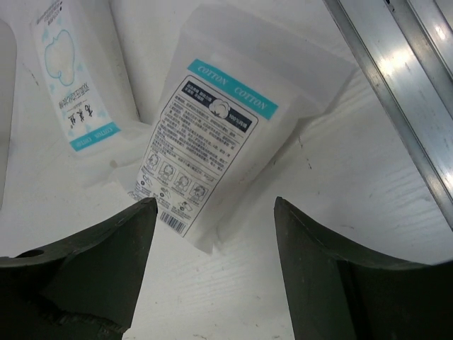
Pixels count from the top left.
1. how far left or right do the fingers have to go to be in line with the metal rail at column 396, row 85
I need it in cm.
right 10.5 cm
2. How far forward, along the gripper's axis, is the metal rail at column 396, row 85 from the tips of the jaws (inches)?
about 2.4 in
